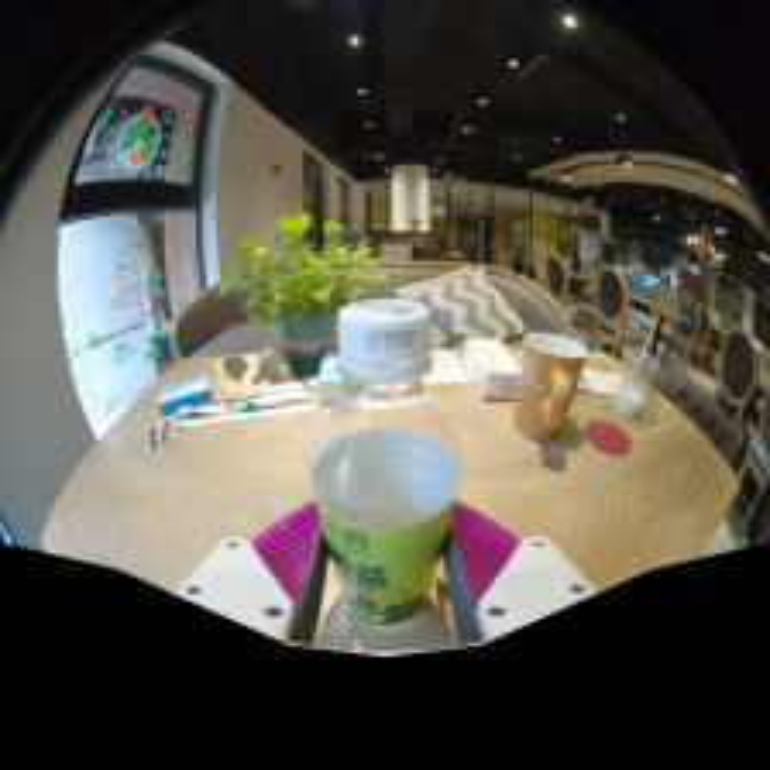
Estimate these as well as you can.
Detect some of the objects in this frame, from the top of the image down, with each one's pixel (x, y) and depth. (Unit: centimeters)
- black chair: [558, 280]; 254.9 cm
- green potted plant: [297, 283]; 48.3 cm
- black chair: [613, 290]; 190.1 cm
- gray zigzag pillow: [465, 307]; 128.2 cm
- brown mug: [551, 362]; 31.5 cm
- white box: [489, 366]; 46.6 cm
- clear plastic cup: [637, 369]; 38.2 cm
- brown paper bag: [242, 376]; 49.6 cm
- white box: [328, 379]; 44.5 cm
- red round coaster: [610, 438]; 35.8 cm

